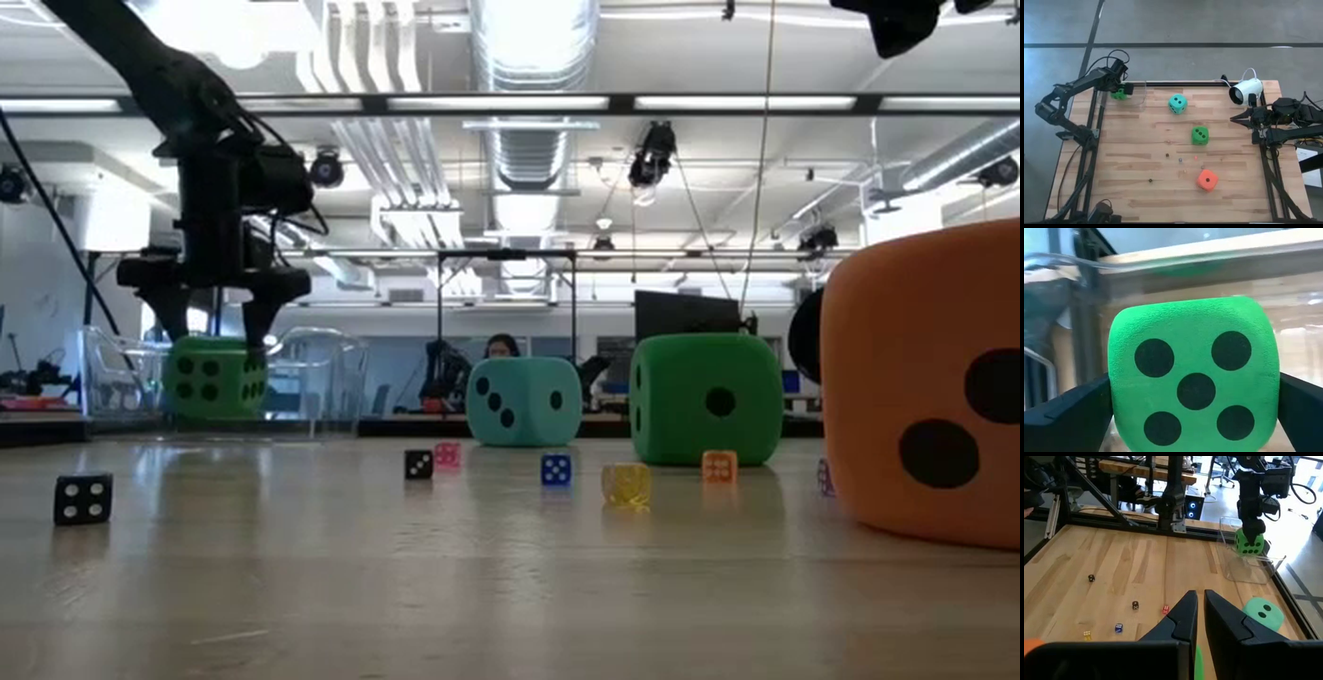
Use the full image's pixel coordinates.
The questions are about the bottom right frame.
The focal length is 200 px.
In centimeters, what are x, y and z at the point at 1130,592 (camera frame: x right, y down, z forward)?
(-11.0, 6.3, 52.5)

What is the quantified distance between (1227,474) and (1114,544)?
15.627 feet

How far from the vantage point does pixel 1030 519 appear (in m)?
0.745

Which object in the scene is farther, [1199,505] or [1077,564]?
[1199,505]

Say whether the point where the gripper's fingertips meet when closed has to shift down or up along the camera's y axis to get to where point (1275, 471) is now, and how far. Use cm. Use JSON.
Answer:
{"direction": "up", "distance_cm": 26.2}

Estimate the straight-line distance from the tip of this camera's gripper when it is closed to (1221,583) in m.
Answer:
0.508

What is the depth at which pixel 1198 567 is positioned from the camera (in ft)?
2.137

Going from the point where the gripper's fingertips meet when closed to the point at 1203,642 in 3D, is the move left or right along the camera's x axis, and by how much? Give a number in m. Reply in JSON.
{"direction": "right", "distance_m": 0.049}

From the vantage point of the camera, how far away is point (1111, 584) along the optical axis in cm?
53.9

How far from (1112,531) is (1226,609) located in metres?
0.742

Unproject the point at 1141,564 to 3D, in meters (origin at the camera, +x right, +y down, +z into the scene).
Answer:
(-0.096, -0.010, 0.622)

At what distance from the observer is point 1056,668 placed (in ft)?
0.124

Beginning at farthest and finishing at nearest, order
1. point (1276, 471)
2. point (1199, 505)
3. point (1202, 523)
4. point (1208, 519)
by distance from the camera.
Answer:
point (1208, 519), point (1199, 505), point (1202, 523), point (1276, 471)

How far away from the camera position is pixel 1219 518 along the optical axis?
3106 mm

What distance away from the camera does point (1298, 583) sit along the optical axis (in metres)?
2.066

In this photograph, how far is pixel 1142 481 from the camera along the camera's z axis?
2.054 metres

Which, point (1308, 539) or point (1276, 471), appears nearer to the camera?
point (1276, 471)

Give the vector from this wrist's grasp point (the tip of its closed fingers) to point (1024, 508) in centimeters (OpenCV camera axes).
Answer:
(-28.7, -12.6, 27.1)

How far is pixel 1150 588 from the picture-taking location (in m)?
0.545

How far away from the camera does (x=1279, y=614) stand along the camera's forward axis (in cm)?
41.6

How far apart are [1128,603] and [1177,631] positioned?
44.9 cm

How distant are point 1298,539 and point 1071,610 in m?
3.428

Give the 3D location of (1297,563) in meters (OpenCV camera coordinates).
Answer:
(1.534, -0.050, 2.412)

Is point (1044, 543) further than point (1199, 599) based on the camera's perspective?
Yes

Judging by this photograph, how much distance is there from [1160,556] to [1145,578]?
0.120 metres

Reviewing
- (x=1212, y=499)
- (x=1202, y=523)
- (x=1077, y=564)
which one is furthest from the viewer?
(x=1212, y=499)

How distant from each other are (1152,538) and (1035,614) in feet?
1.416
